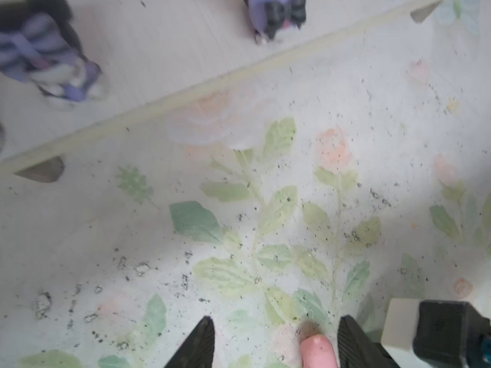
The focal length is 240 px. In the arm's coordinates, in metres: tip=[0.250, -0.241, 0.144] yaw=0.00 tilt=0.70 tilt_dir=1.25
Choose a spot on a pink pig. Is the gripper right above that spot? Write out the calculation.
Pink pig: at (320, 367)
Spot straight below the gripper: (238, 283)
Offset right in the picture ~ 0.069 m
Offset up in the picture ~ -0.065 m
Picture right, in the arm's axes = (cos(yaw), sin(yaw)) = (cos(0.00), sin(0.00)) = (1.000, 0.000)
Picture up, in the arm's axes = (-sin(yaw), cos(yaw)) = (0.000, 1.000)
Move = offset right * picture right + offset up * picture up = 0.069 * (1.000, 0.000) + (-0.065) * (0.000, 1.000) = (0.069, -0.065) m
Target = tip + move = (0.250, -0.241) + (0.069, -0.065) = (0.319, -0.306) m
Distance to move = sqrt(0.069**2 + (-0.065)**2) = 0.095 m
Lined up (within 0.02 m)? 0.095 >= 0.02, so no
